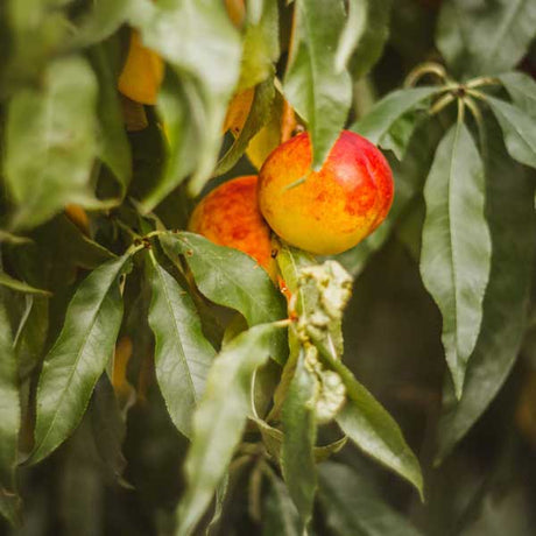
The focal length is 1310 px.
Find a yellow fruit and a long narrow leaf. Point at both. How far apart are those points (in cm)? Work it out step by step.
Yellow fruit: at (325, 194), depth ≈ 56.4 cm
Long narrow leaf: at (456, 246), depth ≈ 59.8 cm
Difference across the image ≈ 6.5 cm
Depth difference = 59.8 - 56.4 = 3.4 cm
Distance = √(difference across the image² + depth difference²) = √(6.5² + 3.4²) = 7.3 cm
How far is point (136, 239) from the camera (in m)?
0.577
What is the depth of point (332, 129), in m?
0.517
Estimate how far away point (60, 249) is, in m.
0.590
